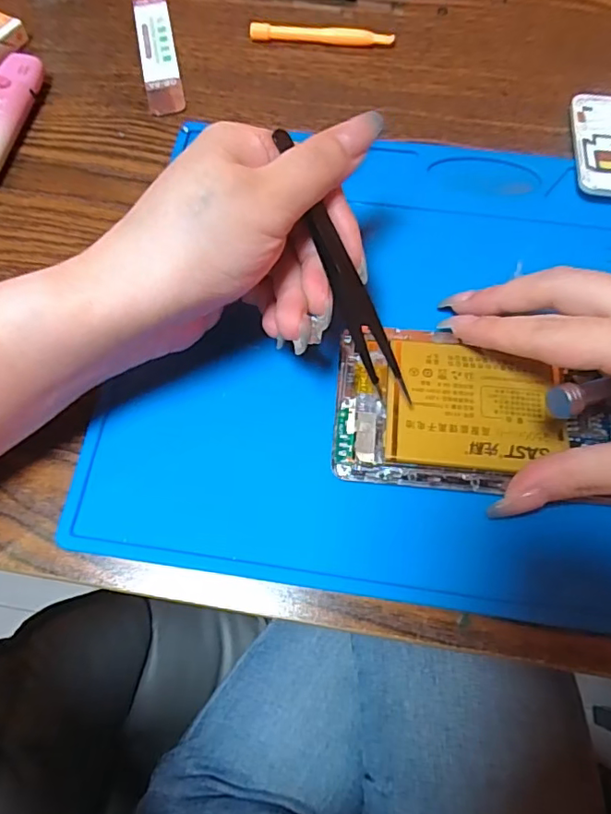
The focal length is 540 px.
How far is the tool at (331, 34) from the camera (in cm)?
32.2
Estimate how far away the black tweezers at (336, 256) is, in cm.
21.7
